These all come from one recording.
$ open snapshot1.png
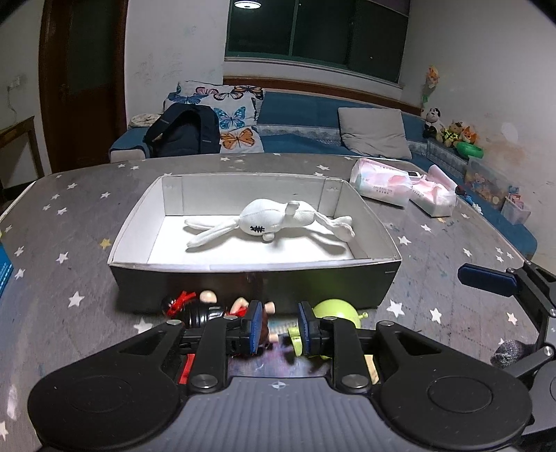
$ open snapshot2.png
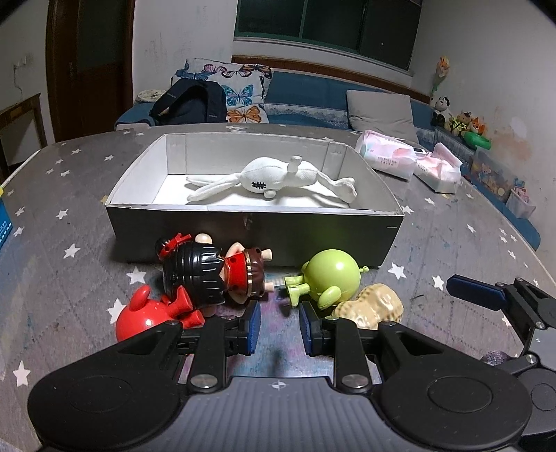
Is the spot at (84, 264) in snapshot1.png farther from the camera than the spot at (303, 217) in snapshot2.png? yes
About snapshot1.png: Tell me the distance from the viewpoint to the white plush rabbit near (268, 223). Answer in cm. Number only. 32.8
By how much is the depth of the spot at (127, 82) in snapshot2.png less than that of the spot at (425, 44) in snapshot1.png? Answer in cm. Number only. 37.0
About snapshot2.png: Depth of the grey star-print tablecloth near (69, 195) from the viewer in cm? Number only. 31.0
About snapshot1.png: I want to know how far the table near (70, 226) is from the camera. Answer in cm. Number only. 33.4
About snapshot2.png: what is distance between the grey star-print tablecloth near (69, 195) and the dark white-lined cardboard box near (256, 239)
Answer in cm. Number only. 34.1
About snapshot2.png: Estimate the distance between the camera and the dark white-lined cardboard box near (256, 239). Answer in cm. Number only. 22.7
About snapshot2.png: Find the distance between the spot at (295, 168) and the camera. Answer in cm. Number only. 31.4
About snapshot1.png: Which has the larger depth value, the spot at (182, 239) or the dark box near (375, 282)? spot at (182, 239)
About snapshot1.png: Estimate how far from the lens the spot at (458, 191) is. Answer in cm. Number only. 148.9
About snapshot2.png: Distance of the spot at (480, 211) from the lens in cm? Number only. 44.1
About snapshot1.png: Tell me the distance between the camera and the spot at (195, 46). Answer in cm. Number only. 142.0
